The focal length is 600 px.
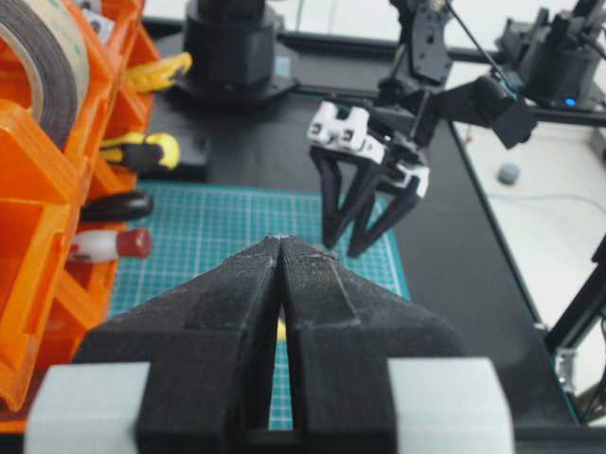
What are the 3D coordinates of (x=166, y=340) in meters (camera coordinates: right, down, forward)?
(-0.015, 0.014, 0.073)

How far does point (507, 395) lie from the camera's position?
19.92 inches

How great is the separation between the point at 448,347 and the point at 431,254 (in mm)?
564

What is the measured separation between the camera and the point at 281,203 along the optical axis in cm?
64.6

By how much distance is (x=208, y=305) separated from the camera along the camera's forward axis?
8.9cm

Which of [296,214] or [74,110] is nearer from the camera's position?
[74,110]

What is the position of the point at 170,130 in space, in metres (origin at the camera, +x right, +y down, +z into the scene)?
(-0.144, -0.110, 0.718)

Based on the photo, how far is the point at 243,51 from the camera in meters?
0.749

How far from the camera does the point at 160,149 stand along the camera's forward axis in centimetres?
39.7

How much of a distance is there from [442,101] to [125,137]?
0.256m

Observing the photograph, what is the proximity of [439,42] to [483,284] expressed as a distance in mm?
239

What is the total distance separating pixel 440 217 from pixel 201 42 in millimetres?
362

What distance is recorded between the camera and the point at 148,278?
21.35 inches

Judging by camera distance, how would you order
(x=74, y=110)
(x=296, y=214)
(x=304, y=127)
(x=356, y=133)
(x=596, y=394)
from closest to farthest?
1. (x=74, y=110)
2. (x=356, y=133)
3. (x=596, y=394)
4. (x=296, y=214)
5. (x=304, y=127)

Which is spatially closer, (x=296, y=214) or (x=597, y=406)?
(x=597, y=406)

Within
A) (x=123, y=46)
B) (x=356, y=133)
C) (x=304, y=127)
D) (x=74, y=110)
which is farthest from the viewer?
(x=304, y=127)

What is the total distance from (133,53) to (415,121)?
25.6 centimetres

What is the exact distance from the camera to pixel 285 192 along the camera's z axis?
26.05 inches

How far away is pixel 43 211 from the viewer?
24.7 cm

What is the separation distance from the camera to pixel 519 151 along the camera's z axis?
2.111 meters

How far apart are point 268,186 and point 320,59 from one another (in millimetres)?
328

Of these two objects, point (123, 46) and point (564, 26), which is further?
point (564, 26)

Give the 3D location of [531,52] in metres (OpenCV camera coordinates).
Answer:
(0.346, -0.246, 0.865)
